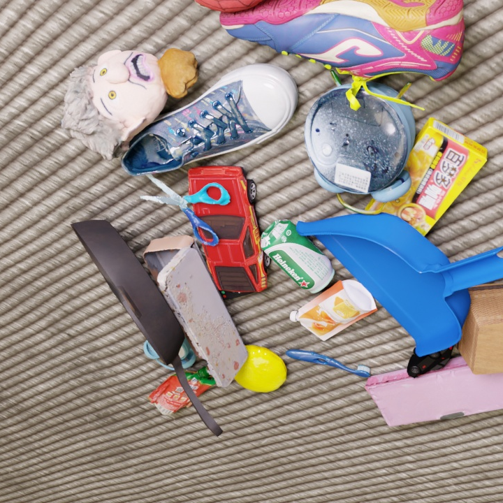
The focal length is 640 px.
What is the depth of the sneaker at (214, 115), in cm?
73.7
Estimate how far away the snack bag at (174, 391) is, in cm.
107.1
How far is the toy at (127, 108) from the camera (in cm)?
71.8
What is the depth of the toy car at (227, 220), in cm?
83.7
